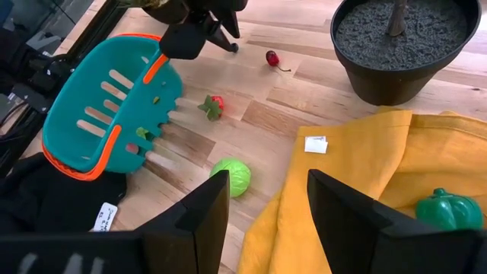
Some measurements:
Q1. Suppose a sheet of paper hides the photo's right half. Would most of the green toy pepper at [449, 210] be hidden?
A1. yes

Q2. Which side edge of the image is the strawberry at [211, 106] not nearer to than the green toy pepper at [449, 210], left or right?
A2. right

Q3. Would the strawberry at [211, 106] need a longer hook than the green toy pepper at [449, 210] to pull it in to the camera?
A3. yes

